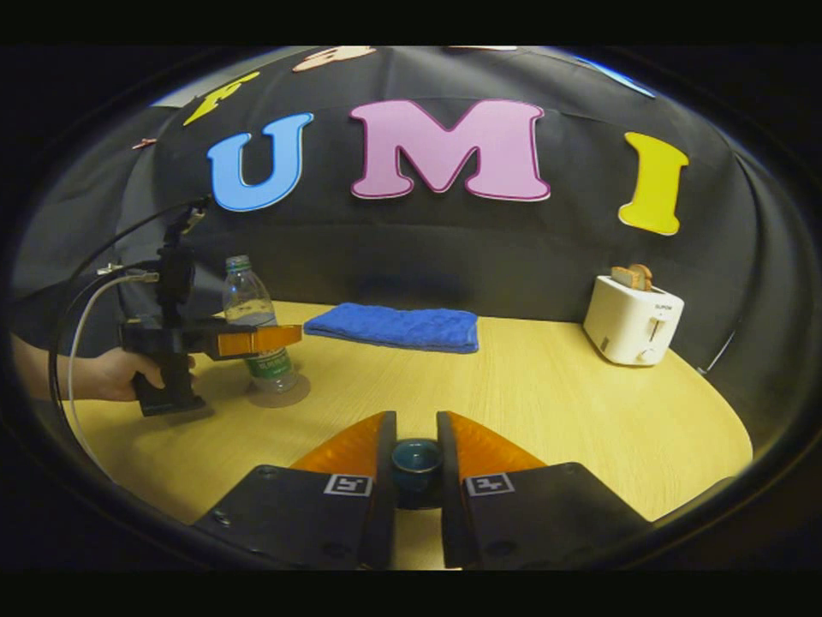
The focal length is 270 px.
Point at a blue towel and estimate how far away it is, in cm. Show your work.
Position in the image: (437, 328)
Edges: (309, 319), (475, 332)
Size in the image = sqrt((475 - 309)^2 + (332 - 319)^2) = 167 px
Physical size: about 34.8 cm
Depth = focal length * physical size / size in the image = 270 * 34.8 / 167 = 56.3 cm
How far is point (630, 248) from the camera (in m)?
0.440
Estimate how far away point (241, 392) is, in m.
0.333
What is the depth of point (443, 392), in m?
0.369
